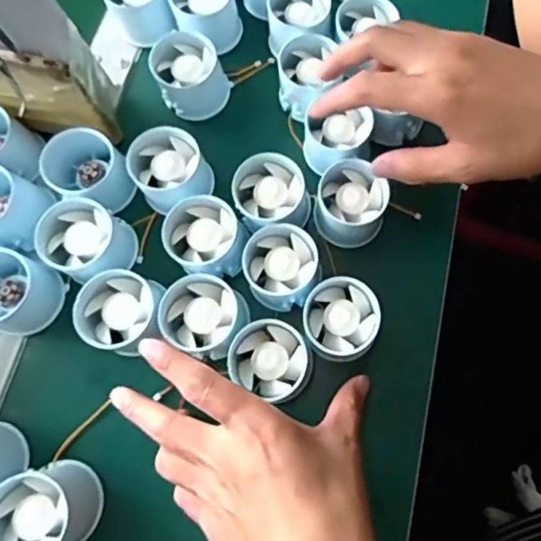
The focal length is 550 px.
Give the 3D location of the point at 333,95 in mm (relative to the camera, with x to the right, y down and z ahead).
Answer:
(38, -106, 322)

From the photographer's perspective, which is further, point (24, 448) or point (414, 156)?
point (24, 448)

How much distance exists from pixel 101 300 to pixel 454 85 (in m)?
0.277

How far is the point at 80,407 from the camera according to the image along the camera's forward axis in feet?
1.462

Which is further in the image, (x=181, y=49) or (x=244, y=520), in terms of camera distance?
(x=181, y=49)

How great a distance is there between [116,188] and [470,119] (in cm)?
27.9

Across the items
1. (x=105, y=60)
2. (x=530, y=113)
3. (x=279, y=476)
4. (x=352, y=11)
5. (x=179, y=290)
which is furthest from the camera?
(x=105, y=60)

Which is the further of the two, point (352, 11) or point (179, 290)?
point (352, 11)

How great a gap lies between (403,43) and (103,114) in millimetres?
240

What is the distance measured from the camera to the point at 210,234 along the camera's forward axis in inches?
16.09

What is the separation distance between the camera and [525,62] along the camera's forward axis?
0.956 ft

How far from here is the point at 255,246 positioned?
0.400m

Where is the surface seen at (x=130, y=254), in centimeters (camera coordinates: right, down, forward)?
(-10.4, -1.5, 44.4)

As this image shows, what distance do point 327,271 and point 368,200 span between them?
0.214 ft

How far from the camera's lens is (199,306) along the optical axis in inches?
15.67

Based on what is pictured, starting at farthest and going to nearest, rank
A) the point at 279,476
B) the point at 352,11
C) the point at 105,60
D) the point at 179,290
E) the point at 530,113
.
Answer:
the point at 105,60 → the point at 352,11 → the point at 179,290 → the point at 279,476 → the point at 530,113

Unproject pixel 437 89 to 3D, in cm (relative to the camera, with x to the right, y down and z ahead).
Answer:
(9.1, -9.8, 28.2)

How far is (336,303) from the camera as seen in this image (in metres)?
0.389

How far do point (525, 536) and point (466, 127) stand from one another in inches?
16.10

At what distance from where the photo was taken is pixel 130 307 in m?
0.405

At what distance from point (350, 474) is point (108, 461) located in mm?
185

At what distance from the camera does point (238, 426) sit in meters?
0.328

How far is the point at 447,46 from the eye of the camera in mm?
290
